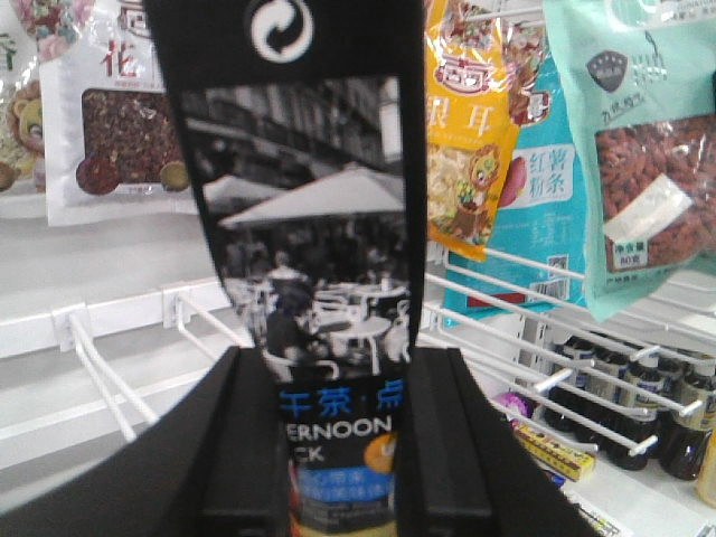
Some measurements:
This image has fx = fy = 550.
**Question:** Which has the lower depth value, point column 328, row 177 or the mint pouch at pixel column 638, row 147?
**Answer:** point column 328, row 177

**Question:** Q: distance between the mint pouch at pixel column 638, row 147 and point column 328, row 177?
**Answer:** approximately 25.3 centimetres

**Question:** Between point column 459, row 508 and point column 348, row 478, which is nearer the lens?
**Answer:** point column 459, row 508

**Question:** Distance of point column 169, row 255 from the lens?
**Answer:** approximately 52.5 centimetres

**Question:** What's the depth to point column 535, row 480?
**Answer:** approximately 7.7 centimetres

